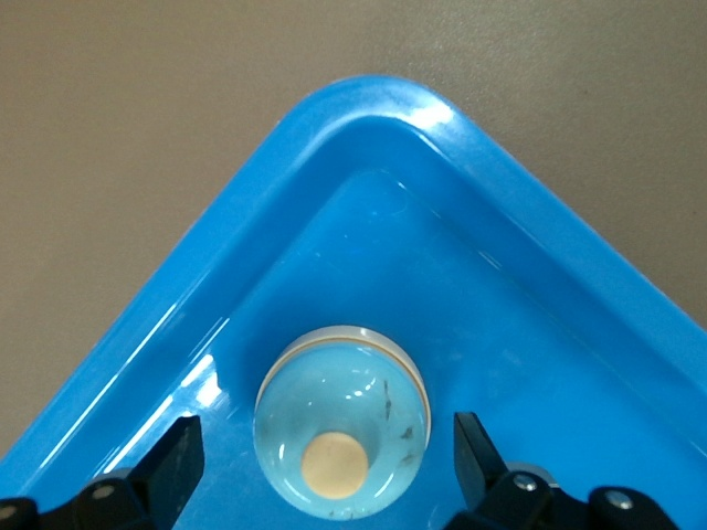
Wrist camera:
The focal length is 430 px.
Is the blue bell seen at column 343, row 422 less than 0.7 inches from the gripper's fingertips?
No.

